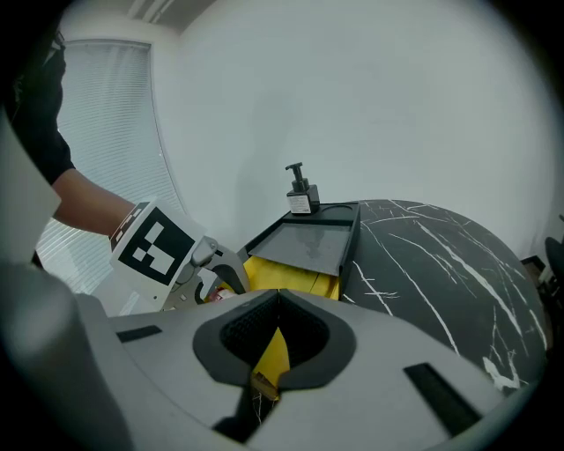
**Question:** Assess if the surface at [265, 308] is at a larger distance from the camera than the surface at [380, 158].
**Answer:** no

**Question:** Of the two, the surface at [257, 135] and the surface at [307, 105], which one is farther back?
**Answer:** the surface at [257, 135]

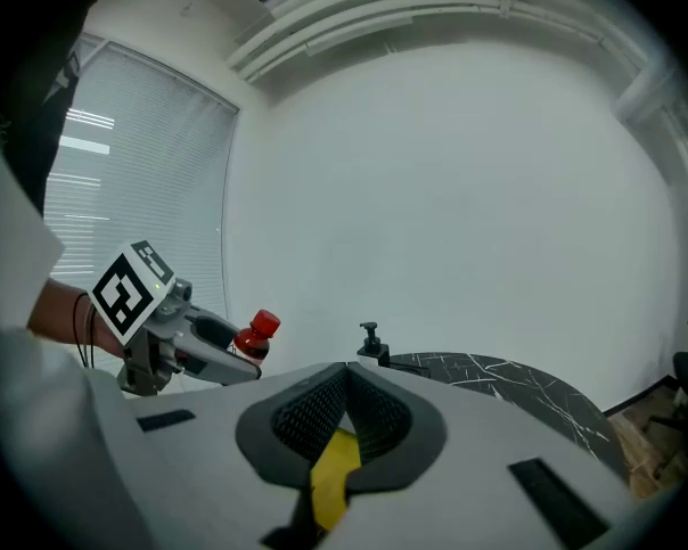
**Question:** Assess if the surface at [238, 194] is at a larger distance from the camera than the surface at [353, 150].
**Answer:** yes

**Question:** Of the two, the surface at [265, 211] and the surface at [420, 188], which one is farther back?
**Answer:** the surface at [265, 211]

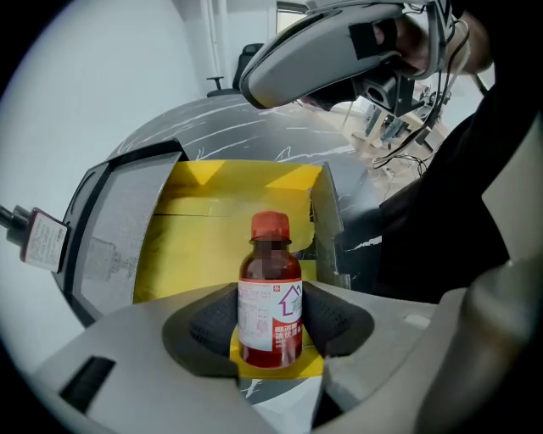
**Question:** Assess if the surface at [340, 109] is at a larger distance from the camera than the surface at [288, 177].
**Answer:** yes

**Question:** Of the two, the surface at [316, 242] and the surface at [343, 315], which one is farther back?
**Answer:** the surface at [316, 242]

